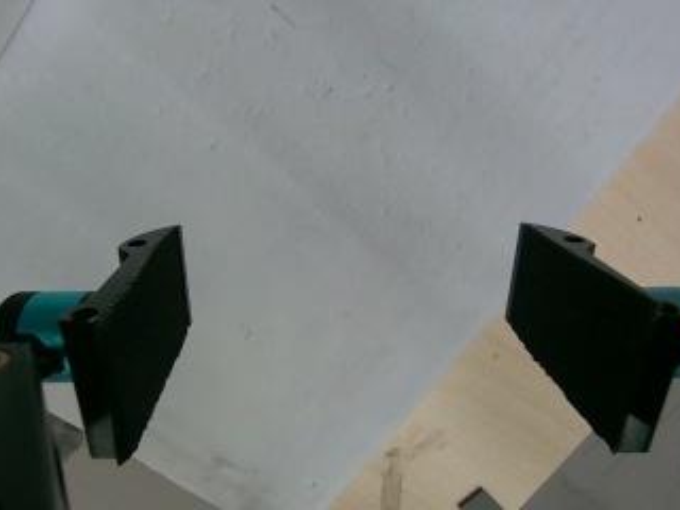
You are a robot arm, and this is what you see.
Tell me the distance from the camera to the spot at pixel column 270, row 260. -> 9.1 inches.
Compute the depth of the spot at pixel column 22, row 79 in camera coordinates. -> 7.8 inches.
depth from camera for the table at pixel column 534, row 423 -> 11.3 inches.
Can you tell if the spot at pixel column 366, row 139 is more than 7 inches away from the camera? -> Yes.
